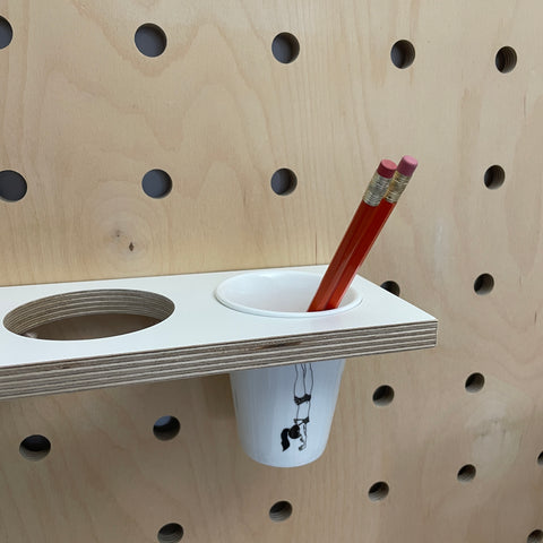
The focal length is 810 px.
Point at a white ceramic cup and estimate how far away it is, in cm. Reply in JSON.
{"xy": [283, 389], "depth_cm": 39.7}
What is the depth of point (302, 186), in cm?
44.7
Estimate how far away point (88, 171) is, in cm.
41.4
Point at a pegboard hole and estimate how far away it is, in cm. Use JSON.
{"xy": [35, 447], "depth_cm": 45.1}
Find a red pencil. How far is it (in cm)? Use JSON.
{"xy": [353, 233], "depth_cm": 36.7}
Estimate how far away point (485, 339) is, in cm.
50.5
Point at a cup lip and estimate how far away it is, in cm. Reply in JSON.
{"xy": [281, 313], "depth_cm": 36.7}
